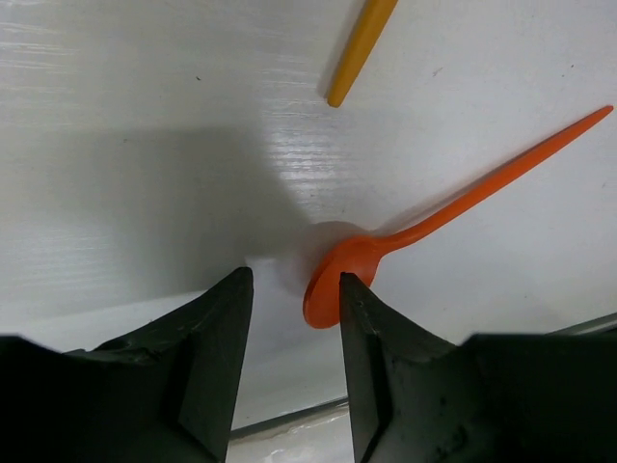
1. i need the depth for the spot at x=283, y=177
13.4 cm.
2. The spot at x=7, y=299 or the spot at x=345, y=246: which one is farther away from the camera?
The spot at x=345, y=246.
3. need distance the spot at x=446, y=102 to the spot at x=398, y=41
3.4 cm.
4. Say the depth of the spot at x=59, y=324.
13.1 cm.
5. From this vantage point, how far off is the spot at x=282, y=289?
16.3 cm.
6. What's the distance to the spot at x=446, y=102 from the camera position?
14.4 cm.
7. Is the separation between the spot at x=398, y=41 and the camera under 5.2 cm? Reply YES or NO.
NO.
